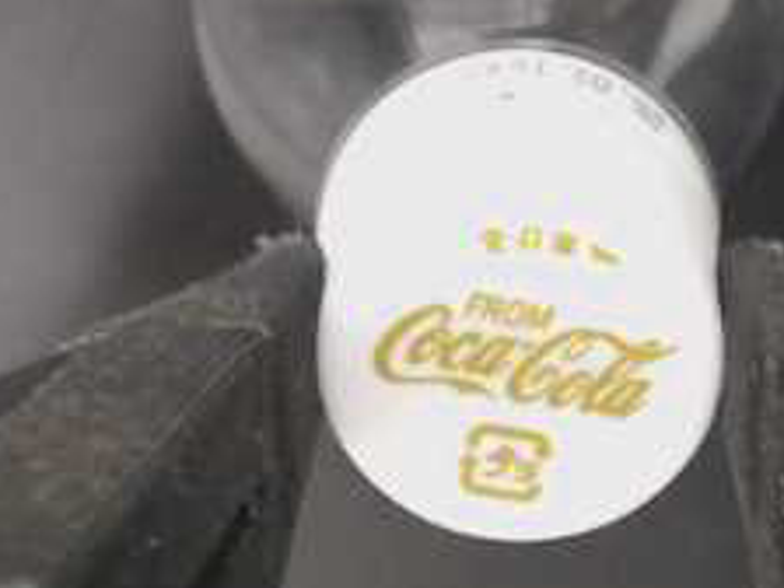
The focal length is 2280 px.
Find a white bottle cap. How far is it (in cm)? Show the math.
Pixel: (519, 208)
Endpoints: (514, 46), (525, 540)
Size in pixels = sqrt((525 - 514)**2 + (540 - 46)**2) = 494 px
Actual size ~ 3.9 cm
Distance from the camera = focal length * actual size / size in pixels = 2280 * 3.9 / 494 = 18.0 cm
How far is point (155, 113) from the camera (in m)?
0.375
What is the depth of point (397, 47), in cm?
22.0
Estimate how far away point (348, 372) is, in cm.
16.8
